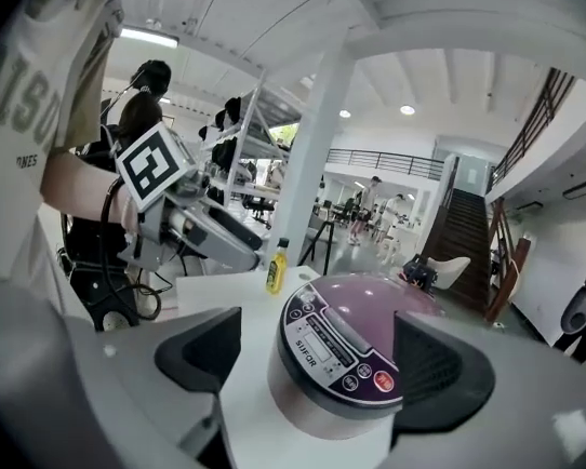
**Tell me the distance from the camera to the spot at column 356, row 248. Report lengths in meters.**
3.44m, roughly.

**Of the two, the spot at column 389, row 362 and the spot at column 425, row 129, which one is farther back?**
The spot at column 425, row 129 is the farther one.

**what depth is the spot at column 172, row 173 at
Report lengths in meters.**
The depth is 0.13m.

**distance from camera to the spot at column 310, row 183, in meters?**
I'd estimate 1.34m.

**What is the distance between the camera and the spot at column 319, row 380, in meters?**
About 0.13m from the camera.

